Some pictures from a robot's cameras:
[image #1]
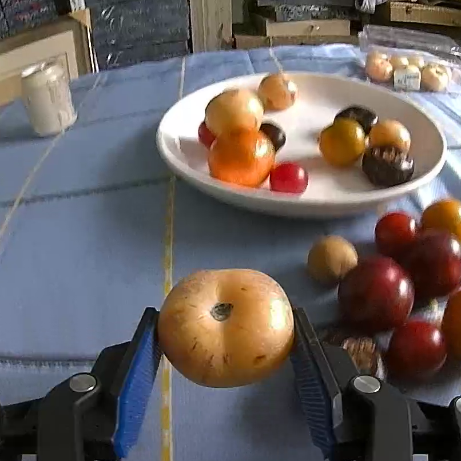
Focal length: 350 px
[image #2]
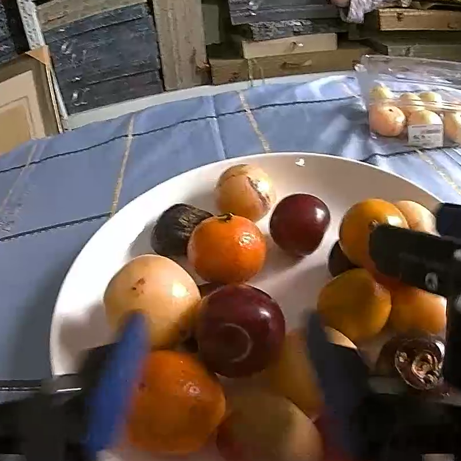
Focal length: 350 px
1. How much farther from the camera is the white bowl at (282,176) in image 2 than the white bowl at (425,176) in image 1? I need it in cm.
6.1 cm
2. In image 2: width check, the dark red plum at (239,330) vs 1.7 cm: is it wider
yep
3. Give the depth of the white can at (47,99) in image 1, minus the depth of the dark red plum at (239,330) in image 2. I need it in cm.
23.9 cm
